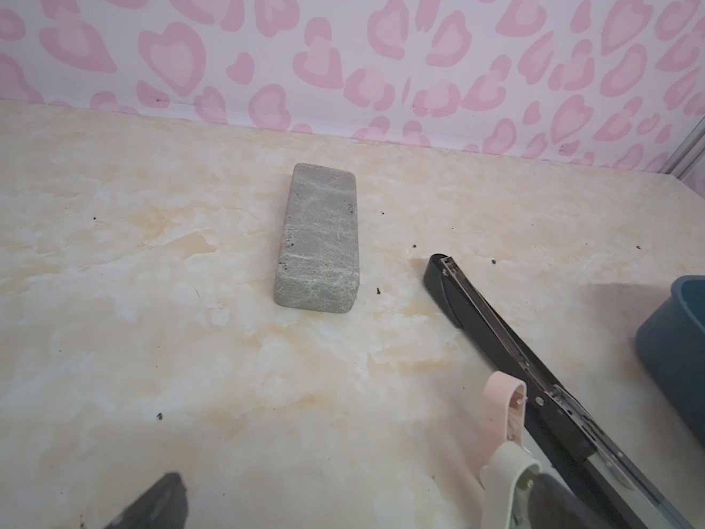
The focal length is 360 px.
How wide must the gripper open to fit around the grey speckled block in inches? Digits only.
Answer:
2.5
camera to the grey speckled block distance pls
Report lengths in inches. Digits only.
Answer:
11.4
